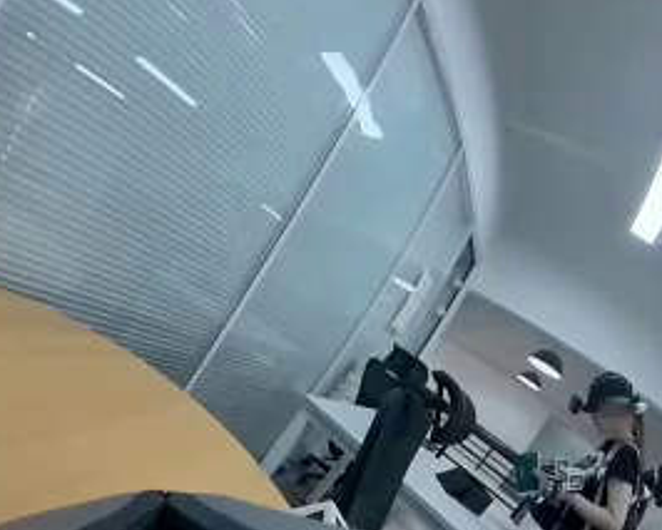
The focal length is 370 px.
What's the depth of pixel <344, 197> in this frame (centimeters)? 162.4 centimeters.
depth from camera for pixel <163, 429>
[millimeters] 565 millimeters.
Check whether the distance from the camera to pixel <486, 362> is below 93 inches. Nope.
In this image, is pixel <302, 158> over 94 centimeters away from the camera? Yep.
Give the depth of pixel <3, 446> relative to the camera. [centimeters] 27.2 centimeters.
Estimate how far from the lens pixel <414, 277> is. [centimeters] 273.1 centimeters.
